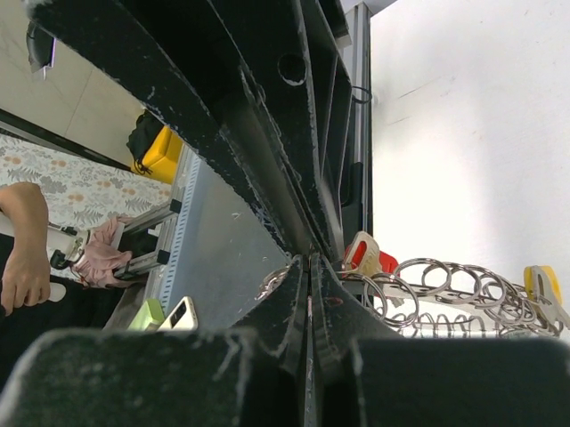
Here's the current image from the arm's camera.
Is it pixel (194, 258) or pixel (51, 87) that's closer to the camera? Pixel (194, 258), I think.
what depth is pixel (342, 204) at
Measure in meters. Roughly 0.532 meters from the viewpoint.
distance from camera to pixel (126, 202) in meters? 2.456 meters, roughly.
When you look at this photo, can you tell me which of the two, pixel (215, 190) or pixel (16, 100), is positioned farther away from the camera that took it? The more distant is pixel (16, 100).
